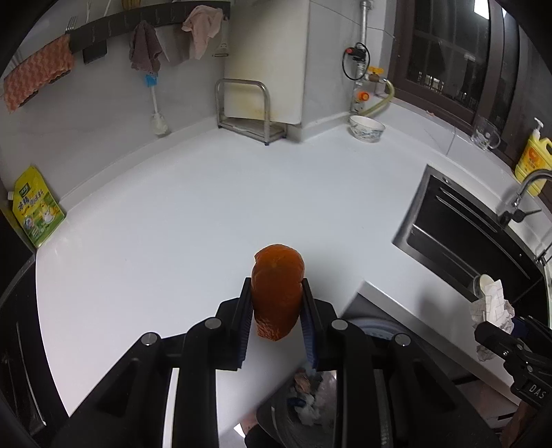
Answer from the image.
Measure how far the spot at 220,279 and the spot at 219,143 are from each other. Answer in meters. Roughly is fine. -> 0.40
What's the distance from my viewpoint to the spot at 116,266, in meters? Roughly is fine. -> 0.26
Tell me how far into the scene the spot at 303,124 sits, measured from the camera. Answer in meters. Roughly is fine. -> 0.52
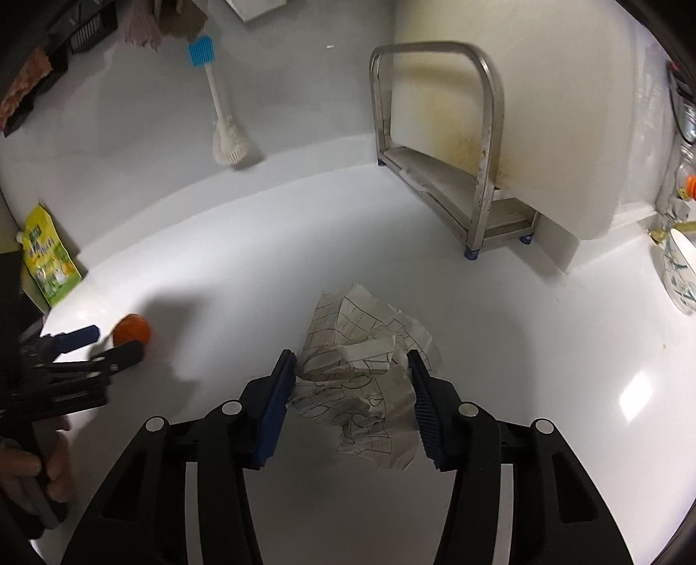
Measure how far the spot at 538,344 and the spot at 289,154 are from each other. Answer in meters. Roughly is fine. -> 0.34
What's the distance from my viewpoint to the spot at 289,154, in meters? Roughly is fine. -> 0.31
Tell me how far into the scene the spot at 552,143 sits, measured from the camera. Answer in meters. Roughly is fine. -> 0.10
